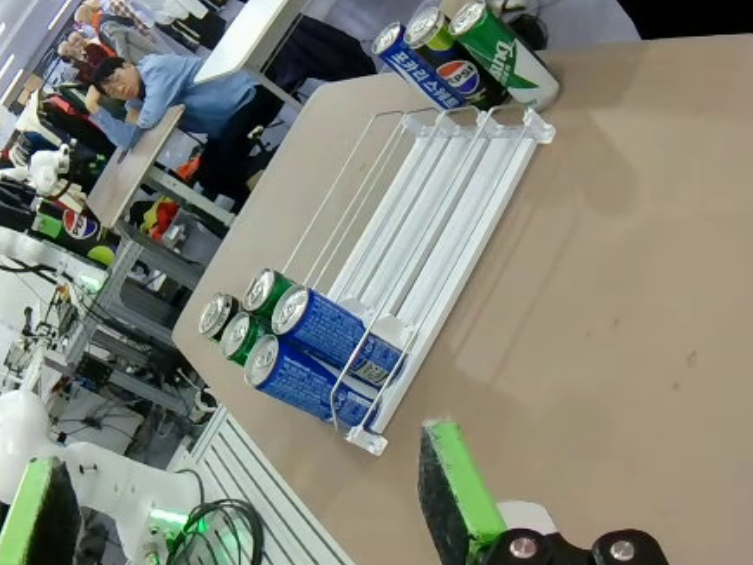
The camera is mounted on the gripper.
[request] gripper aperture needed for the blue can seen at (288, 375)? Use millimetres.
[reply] 46 mm
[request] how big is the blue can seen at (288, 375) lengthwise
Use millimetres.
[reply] 130 mm
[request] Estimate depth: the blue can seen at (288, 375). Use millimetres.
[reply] 561 mm
